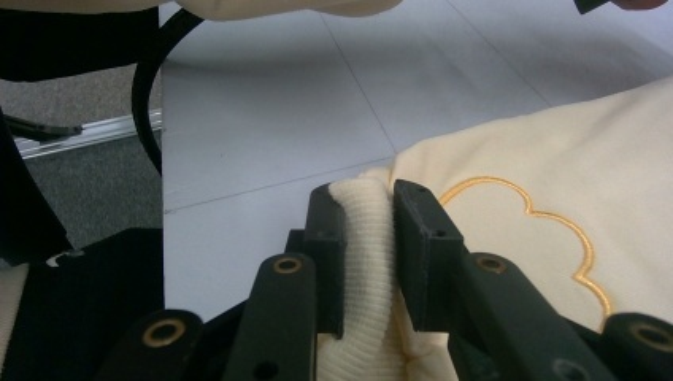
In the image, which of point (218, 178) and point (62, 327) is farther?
point (62, 327)

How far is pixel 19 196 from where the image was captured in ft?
0.894

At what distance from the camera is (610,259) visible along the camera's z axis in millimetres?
121

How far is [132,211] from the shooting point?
2.937 feet

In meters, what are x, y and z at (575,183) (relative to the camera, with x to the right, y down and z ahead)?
(0.100, -0.003, 0.143)

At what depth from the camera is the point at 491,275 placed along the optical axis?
64 millimetres

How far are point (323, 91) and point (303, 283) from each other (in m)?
0.148

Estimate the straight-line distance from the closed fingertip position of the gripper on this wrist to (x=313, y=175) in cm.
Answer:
5.3

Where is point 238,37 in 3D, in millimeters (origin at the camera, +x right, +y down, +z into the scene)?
(-63, -99, 222)

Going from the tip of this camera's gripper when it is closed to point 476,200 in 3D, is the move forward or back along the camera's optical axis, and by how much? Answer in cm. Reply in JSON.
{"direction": "forward", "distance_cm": 2.6}

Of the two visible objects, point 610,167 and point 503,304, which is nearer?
point 503,304

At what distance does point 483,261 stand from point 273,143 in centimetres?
12.4

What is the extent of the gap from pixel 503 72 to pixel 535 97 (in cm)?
2.5

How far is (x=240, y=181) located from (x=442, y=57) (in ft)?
0.469

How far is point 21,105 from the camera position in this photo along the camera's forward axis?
3.650 ft

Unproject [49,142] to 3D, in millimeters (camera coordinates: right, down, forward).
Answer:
(-840, -141, 1005)

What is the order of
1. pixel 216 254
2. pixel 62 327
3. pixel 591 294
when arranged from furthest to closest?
pixel 62 327, pixel 216 254, pixel 591 294

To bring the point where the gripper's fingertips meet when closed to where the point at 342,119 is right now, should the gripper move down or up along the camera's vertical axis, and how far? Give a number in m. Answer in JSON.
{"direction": "up", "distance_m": 0.043}

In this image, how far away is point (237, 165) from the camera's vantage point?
0.162 meters

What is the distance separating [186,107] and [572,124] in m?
0.198

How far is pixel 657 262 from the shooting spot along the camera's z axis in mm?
116

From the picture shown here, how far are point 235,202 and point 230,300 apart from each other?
0.142 ft

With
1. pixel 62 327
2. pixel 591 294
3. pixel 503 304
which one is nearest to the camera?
pixel 503 304

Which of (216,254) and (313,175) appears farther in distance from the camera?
(313,175)

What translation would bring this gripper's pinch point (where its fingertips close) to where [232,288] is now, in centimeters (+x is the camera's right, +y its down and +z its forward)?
(-4.8, 3.0, 1.7)

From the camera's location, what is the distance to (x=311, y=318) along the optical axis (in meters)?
0.055

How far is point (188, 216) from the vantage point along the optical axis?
0.147 meters
